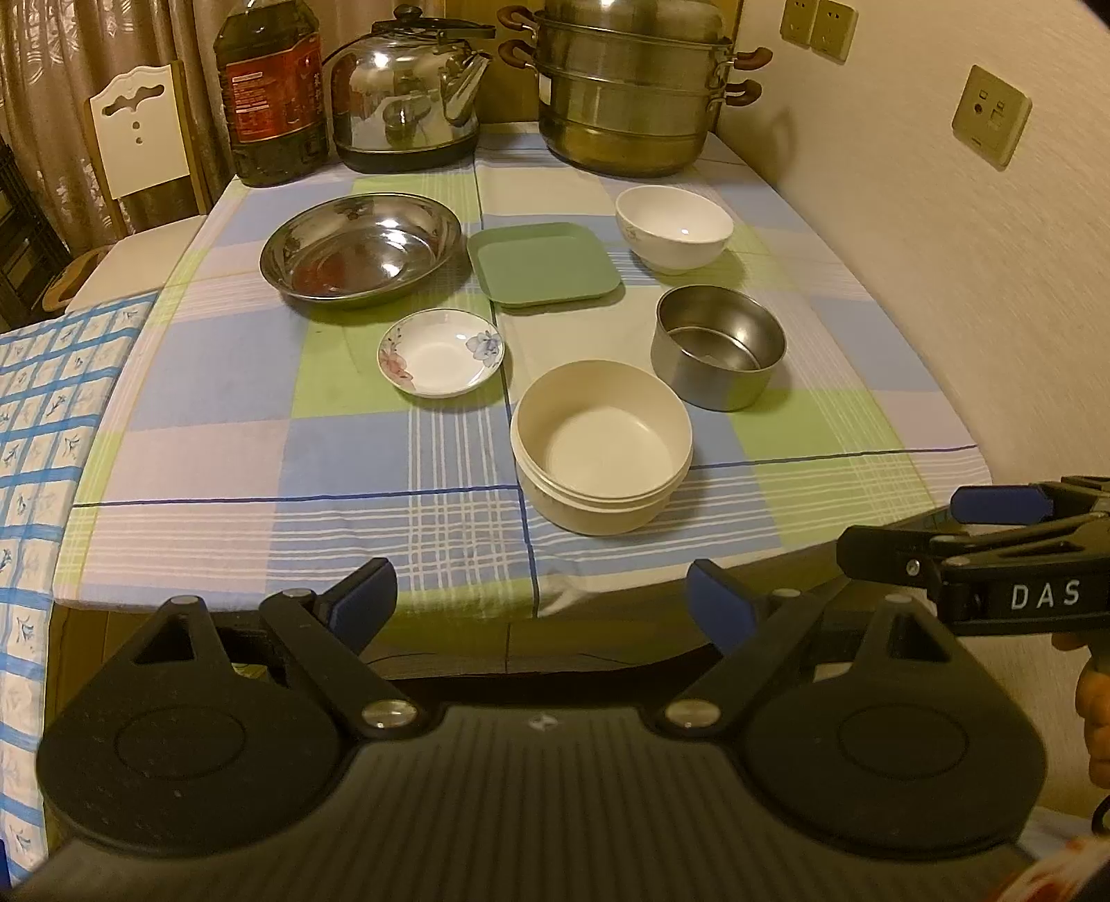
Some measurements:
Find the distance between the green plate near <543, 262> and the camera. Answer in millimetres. 520
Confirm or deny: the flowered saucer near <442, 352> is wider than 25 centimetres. no
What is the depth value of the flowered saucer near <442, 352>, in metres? 0.435
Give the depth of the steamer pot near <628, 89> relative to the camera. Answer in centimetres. 55.4
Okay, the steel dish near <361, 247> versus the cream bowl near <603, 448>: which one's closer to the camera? cream bowl
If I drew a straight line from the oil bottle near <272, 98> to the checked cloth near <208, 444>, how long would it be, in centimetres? 51.3
